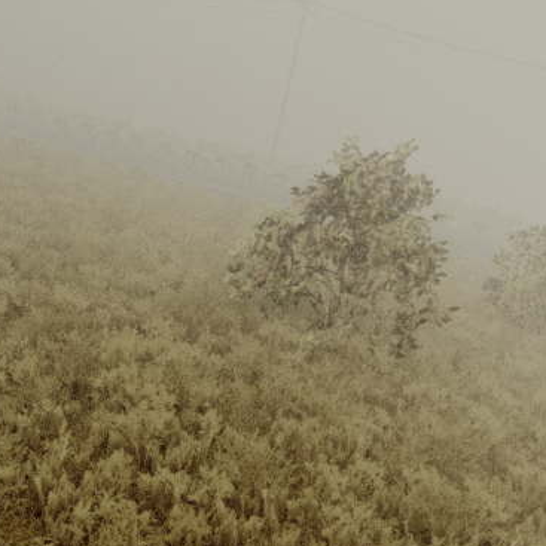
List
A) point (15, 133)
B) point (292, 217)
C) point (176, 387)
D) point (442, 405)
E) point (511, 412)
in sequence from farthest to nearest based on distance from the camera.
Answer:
point (15, 133)
point (292, 217)
point (511, 412)
point (442, 405)
point (176, 387)

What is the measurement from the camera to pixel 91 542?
3892 mm

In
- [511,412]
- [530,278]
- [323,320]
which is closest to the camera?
[511,412]

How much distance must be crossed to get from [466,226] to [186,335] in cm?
2641

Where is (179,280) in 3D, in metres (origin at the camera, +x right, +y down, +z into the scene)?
(-1.99, 0.17, 10.58)

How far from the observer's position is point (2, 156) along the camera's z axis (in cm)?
1869

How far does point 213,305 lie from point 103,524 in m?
4.78

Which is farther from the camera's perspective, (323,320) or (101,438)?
(323,320)

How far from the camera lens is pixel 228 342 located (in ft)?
25.2

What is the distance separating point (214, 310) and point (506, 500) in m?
5.60

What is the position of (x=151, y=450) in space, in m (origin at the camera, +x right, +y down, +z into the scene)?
(-1.26, 1.87, 5.13)

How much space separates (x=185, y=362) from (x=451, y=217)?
23615 mm

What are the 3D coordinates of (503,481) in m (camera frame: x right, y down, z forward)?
(2.96, 2.66, 5.79)

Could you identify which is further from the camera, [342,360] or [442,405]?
[342,360]

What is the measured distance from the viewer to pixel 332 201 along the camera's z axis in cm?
854

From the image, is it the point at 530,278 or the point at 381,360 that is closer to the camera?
the point at 381,360

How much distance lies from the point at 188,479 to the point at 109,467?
0.75 meters

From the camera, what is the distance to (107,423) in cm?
526

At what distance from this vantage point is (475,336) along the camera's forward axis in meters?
9.02

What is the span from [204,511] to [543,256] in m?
11.0

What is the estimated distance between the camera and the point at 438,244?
29.6ft

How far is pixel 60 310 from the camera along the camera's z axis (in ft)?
24.4
